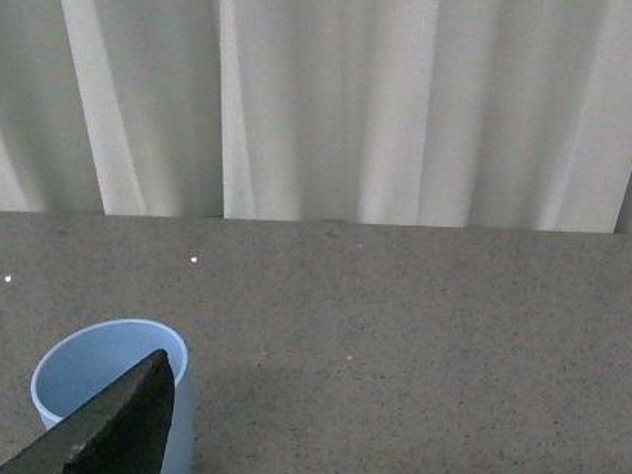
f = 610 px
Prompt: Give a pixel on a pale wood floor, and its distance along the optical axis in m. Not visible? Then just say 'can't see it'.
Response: can't see it

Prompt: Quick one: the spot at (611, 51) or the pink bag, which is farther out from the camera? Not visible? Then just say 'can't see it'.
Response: can't see it

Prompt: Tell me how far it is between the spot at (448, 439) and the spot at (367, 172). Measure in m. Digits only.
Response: 0.311

